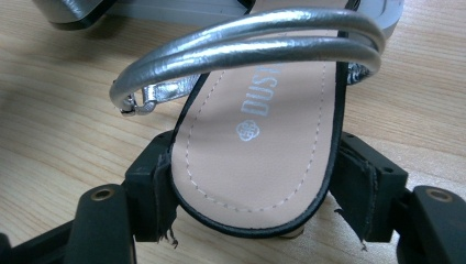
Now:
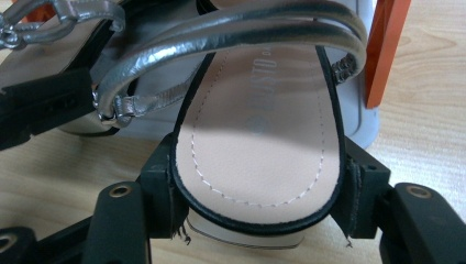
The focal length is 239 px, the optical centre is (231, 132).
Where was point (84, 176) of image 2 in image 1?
[114, 47]
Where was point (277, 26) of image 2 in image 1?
moved
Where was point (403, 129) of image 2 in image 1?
[426, 28]
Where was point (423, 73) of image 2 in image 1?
out of view
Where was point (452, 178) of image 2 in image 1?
out of view
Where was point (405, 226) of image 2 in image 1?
on the gripper
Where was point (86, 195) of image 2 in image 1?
[114, 61]
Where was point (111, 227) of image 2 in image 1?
on the gripper
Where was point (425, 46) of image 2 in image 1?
out of view
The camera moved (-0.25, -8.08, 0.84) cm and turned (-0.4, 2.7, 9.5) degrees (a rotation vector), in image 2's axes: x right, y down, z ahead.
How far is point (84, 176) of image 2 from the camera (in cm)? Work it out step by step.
In image 1: (114, 47)
Lens distortion: small
With the camera's turn undone = (114, 47) rotated by (0.4, -2.7, -9.5) degrees = (86, 65)
Shift in y = 65 - 176 = -111 px
Pixels from centre = 65 - 132 = -67 px
Depth = (focal length * move down - pixels from centre * move ahead) / shift = (239 * (-8.08) - (-67) * 0.84) / (-111) = (-1931.12 - (-56.28)) / (-111) = -1874.84 / (-111) = 16.9 cm
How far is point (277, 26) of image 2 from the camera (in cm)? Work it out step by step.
In image 1: it moved, so can't triangulate
Estimated depth: about 5.6 cm
